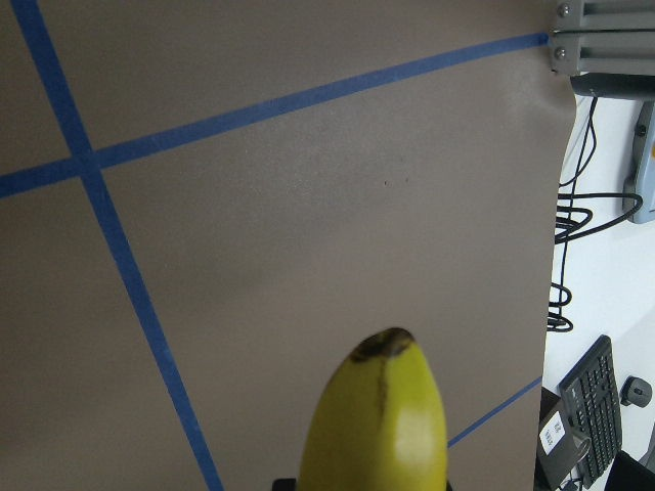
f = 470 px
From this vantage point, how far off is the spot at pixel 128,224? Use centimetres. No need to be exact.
26 cm
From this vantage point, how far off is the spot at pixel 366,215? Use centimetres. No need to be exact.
35 cm
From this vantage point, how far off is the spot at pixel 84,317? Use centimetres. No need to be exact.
26 cm
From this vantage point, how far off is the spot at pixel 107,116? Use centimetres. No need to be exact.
24 cm
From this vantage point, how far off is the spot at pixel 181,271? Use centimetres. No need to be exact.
29 cm
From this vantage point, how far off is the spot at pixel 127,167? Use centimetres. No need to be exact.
25 cm
